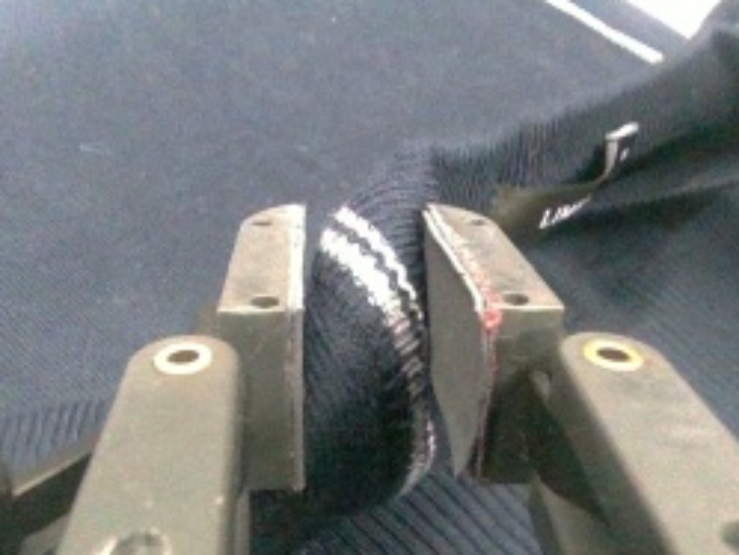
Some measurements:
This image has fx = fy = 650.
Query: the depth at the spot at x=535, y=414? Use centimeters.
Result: about 8.3 centimeters
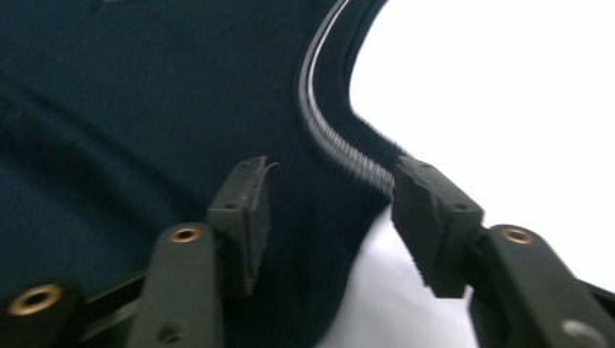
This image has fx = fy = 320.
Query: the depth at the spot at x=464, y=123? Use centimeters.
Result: about 16.6 centimeters
